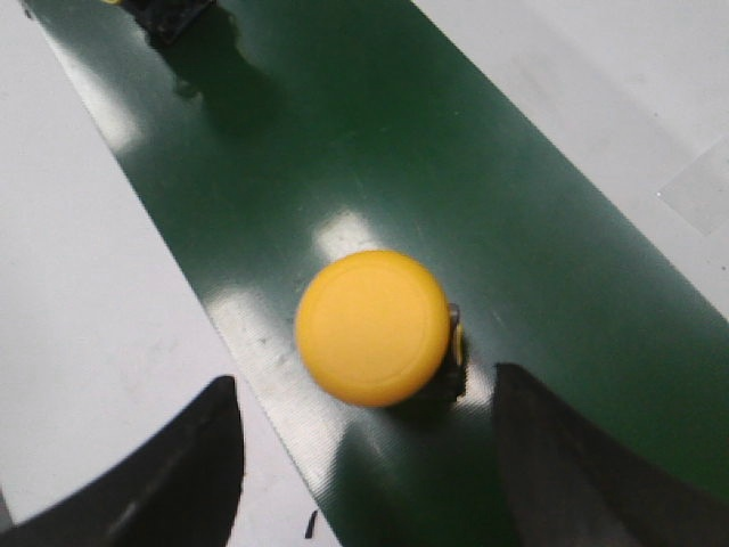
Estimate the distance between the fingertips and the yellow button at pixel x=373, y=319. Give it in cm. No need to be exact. About 2 centimetres from the yellow button at pixel x=373, y=319.
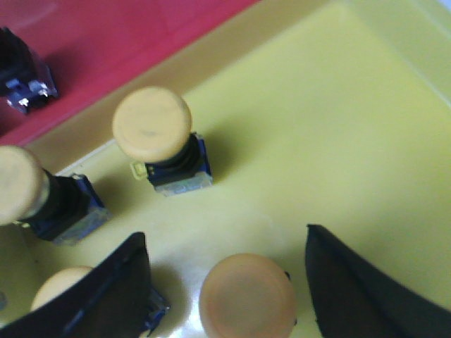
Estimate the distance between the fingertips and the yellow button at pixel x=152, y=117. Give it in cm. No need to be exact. About 8 centimetres from the yellow button at pixel x=152, y=117.
